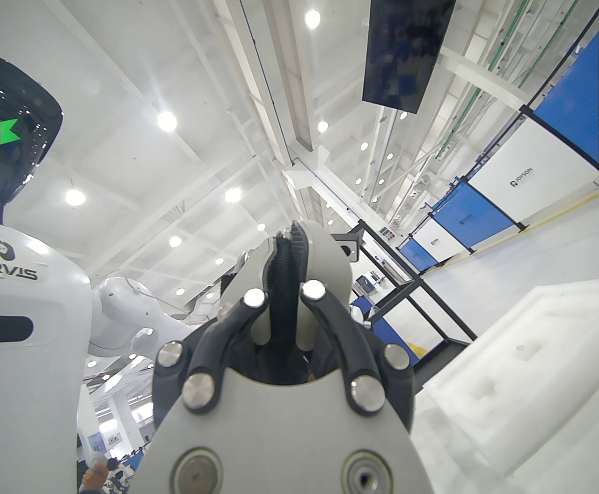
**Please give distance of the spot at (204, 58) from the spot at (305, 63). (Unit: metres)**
I get 1.534 metres.

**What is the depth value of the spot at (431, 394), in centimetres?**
About 36.2 centimetres.

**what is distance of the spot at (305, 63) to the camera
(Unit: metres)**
About 3.454 metres from the camera.

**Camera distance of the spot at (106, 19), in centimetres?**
The spot at (106, 19) sits about 230.3 centimetres away.

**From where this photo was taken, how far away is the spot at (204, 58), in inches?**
The depth is 123.9 inches.

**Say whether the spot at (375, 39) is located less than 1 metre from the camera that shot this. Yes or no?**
no

